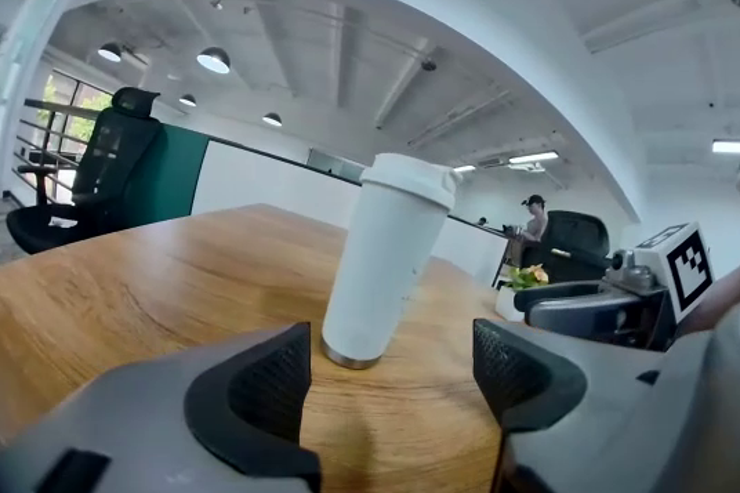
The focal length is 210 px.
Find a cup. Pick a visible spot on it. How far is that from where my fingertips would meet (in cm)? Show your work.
Where the fingertips would meet: pixel (407, 319), depth: about 11.0 cm
Cup: pixel (380, 265), depth: about 17.0 cm
Forward = object depth - fingertip depth = 17.0 - 11.0 = 6.0 cm
Right of the fingertips: about -1.8 cm
Down from the fingertips: about -1.9 cm
Total distance = sqrt(forward^2 + right^2 + down^2) = sqrt(6.0^2 + (-1.8)^2 + (-1.9)^2) = 6.5 cm
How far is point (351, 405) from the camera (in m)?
0.14
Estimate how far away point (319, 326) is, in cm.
22.6
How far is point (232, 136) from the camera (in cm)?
489.9
